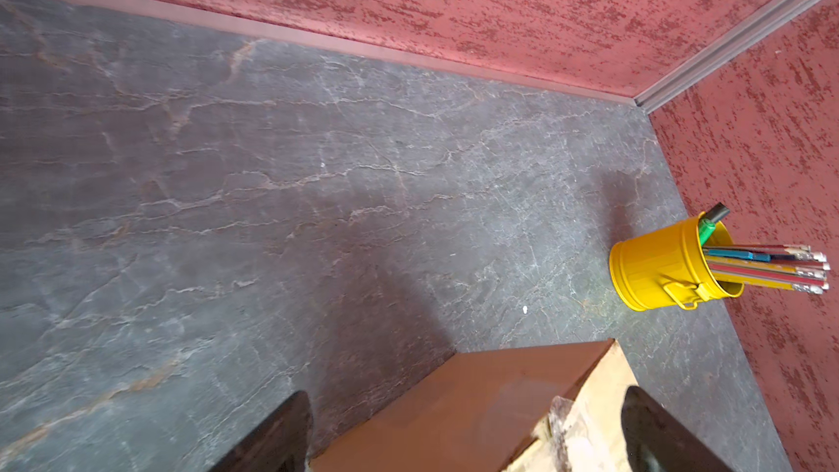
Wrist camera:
Question: Is the claim 'the pencil cup at (661, 274) is not on the left side of the photo' correct?
Answer: yes

Question: With pixel x increasing to the right, is the pencil cup at (661, 274)'s x-coordinate minus the image centre's x negative or positive?
Answer: positive

